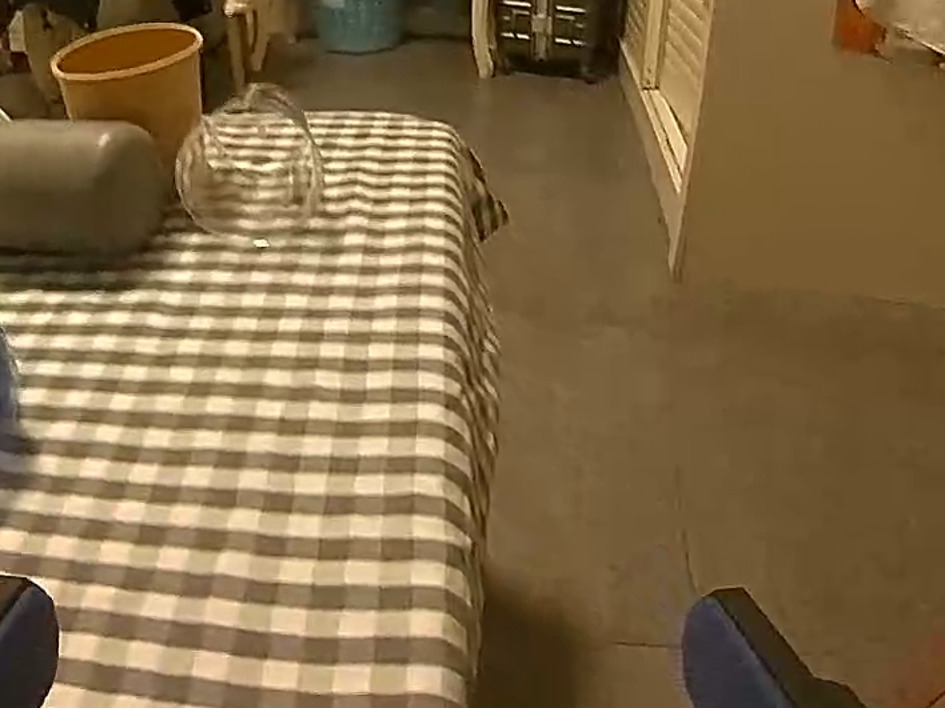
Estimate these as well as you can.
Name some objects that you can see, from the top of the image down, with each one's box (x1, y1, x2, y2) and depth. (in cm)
orange bucket: [51, 23, 203, 171]; 41.0 cm
clear plastic jar: [175, 83, 323, 245]; 48.5 cm

